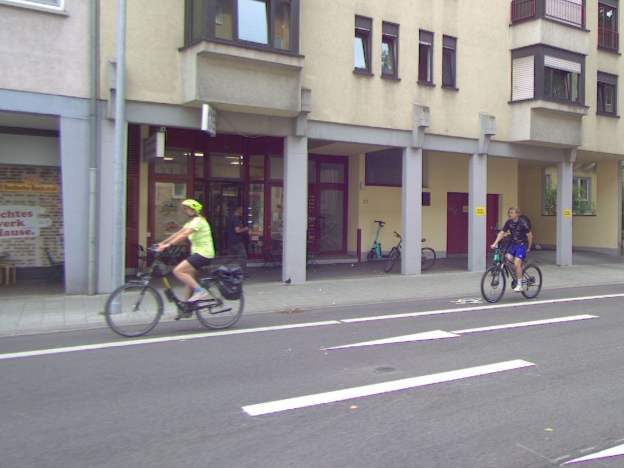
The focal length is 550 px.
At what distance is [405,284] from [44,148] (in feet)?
29.7

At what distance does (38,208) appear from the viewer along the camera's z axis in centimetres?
1401

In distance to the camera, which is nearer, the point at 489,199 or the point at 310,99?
the point at 310,99

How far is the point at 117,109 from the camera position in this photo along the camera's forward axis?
9693 mm

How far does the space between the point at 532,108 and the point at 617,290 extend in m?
6.48

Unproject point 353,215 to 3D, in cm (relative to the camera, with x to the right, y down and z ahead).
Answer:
(136, -58, 1754)

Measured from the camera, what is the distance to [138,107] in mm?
11836

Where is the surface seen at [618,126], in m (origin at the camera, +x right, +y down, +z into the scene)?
(10.84, -3.64, 17.98)

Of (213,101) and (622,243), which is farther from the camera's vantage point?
(622,243)

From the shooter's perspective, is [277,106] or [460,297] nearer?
[460,297]

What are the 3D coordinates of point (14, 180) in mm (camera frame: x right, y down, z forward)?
(-6767, -1212, 13810)

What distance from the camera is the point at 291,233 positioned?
13301mm

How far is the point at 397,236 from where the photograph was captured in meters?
14.9

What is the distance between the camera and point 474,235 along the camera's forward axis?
1553 centimetres

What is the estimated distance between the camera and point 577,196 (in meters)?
26.0

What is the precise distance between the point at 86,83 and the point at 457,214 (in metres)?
12.1

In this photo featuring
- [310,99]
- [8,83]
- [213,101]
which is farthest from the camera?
[310,99]

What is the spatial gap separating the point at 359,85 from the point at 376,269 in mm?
4645

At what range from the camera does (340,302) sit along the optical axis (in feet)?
32.7

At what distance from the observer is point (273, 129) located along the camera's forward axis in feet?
42.7

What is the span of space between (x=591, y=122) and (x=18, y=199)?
16.8 metres

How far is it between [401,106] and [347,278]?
188 inches

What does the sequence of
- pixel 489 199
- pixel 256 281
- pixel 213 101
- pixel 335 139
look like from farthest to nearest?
pixel 489 199, pixel 335 139, pixel 213 101, pixel 256 281
